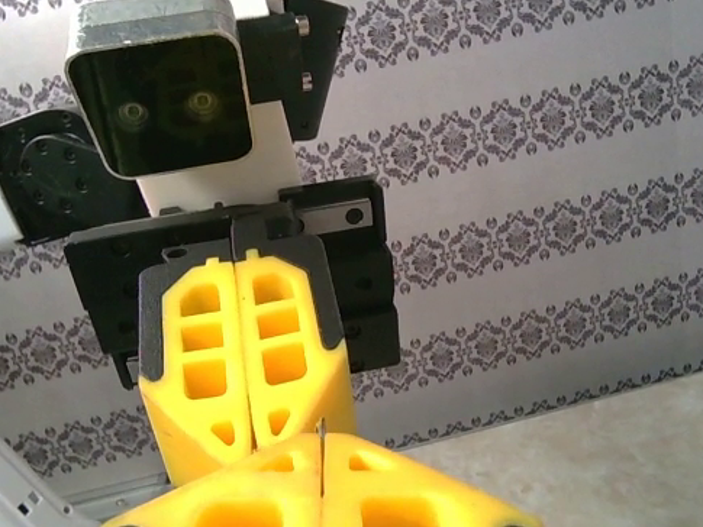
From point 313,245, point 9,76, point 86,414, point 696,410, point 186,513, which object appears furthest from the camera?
point 86,414

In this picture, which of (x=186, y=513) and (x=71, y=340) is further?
(x=71, y=340)

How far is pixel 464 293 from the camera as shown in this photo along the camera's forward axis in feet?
2.38

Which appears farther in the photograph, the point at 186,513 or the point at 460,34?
the point at 460,34

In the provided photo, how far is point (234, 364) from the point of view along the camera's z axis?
135 millimetres

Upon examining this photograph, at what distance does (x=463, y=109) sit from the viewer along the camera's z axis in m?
0.66

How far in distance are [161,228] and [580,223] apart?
2.123 ft

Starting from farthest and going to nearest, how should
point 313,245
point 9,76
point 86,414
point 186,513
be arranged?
point 86,414
point 9,76
point 313,245
point 186,513

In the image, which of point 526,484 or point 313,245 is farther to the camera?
point 526,484

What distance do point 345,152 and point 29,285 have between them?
401 mm

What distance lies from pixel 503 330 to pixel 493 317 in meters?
0.02

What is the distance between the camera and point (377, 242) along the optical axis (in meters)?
0.20

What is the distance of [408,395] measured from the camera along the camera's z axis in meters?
0.76

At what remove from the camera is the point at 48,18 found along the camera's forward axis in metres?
0.57

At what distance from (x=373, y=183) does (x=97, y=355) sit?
0.60 m

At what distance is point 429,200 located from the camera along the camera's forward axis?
68.5 cm

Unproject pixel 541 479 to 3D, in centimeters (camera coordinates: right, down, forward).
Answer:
(19.7, 22.5, 60.7)

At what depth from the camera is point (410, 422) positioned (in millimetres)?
769

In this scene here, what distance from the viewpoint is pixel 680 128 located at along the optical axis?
0.70m

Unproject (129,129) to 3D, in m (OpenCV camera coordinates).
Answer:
(-0.060, -0.036, 0.149)

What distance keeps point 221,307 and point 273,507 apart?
8.7cm

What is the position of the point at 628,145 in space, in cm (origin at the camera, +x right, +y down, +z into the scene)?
(33.3, -14.3, 69.8)

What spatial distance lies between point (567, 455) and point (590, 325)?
7.88 inches
